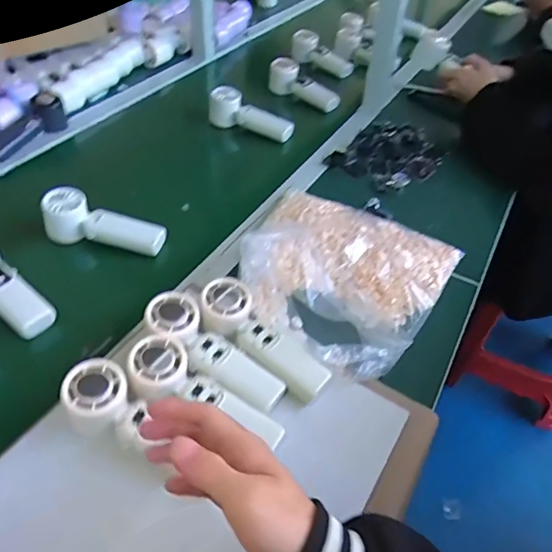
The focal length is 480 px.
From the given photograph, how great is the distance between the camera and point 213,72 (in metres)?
1.17

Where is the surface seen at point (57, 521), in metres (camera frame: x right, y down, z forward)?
(-0.198, 0.222, 0.431)

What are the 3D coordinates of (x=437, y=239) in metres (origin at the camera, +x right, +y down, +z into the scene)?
(0.232, -0.053, 0.686)

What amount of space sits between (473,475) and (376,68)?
0.96 meters

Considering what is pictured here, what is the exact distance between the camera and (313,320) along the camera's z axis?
1.887ft

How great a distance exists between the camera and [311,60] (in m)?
1.13

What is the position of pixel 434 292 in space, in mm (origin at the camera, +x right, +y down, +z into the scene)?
(203, 21, 610)

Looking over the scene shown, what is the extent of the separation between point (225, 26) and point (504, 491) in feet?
4.26

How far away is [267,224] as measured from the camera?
26.56 inches

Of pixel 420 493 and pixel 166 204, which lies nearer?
pixel 420 493

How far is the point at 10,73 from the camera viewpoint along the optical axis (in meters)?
0.94

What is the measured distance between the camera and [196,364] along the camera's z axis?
487mm

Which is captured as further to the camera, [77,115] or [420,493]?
[420,493]

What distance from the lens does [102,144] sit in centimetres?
112.3

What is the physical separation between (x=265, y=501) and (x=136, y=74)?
1010 millimetres

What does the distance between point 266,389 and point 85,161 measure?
86.3 cm

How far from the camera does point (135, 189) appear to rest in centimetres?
120.9

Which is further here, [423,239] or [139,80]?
[139,80]

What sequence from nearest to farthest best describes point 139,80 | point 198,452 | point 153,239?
point 198,452, point 153,239, point 139,80

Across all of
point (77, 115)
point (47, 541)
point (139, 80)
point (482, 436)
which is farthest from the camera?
point (482, 436)

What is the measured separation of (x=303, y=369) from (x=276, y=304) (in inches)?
4.72

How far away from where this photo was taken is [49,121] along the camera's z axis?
852 millimetres

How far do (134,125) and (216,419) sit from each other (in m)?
0.98
